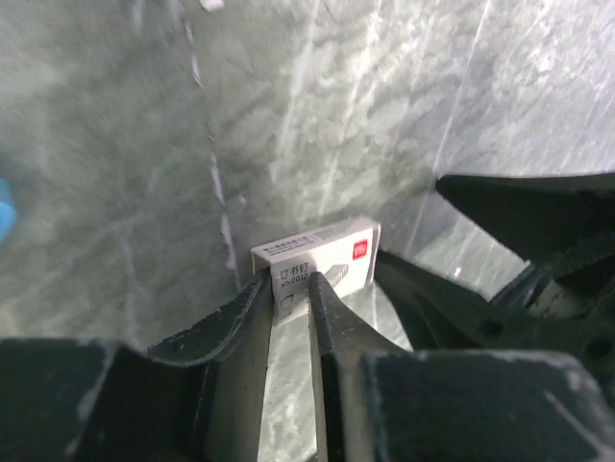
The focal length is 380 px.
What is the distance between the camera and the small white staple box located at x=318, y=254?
The camera sees the small white staple box located at x=318, y=254 at a depth of 0.149 meters.
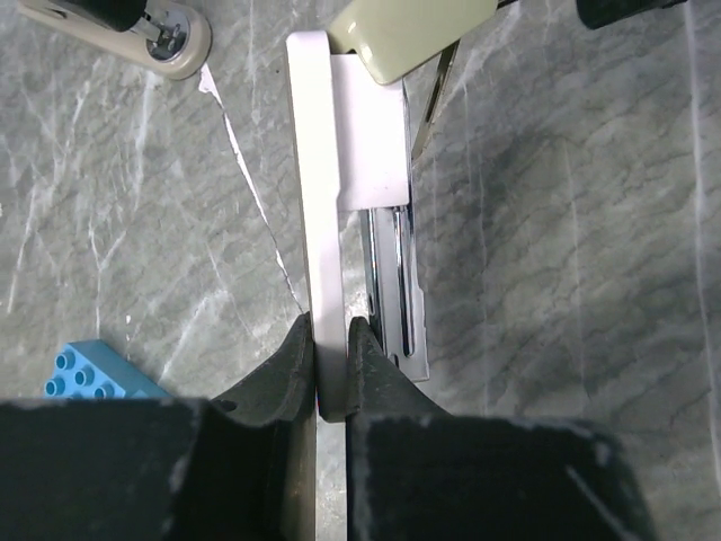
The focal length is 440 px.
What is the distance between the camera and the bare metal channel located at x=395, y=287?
The camera sees the bare metal channel located at x=395, y=287 at a depth of 0.128 meters.
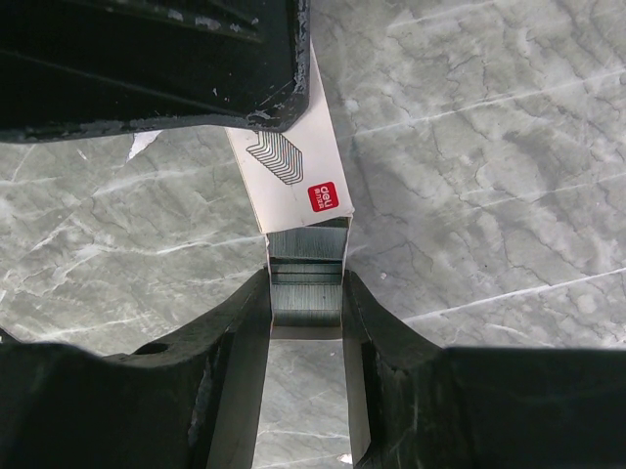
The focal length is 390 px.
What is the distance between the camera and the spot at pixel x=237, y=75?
The camera sees the spot at pixel x=237, y=75 at a depth of 0.080 meters.
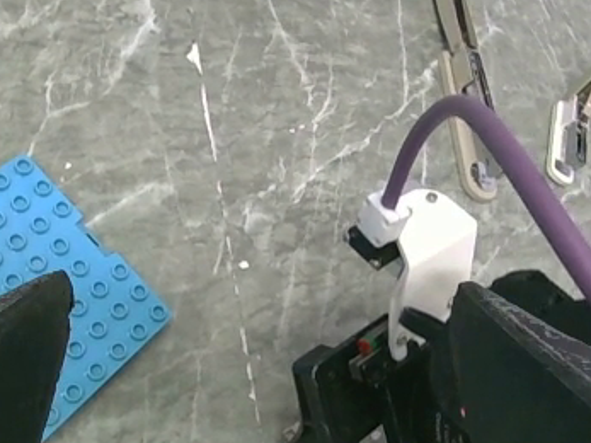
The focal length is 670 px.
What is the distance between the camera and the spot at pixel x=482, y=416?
The camera sees the spot at pixel x=482, y=416 at a depth of 0.123 meters.
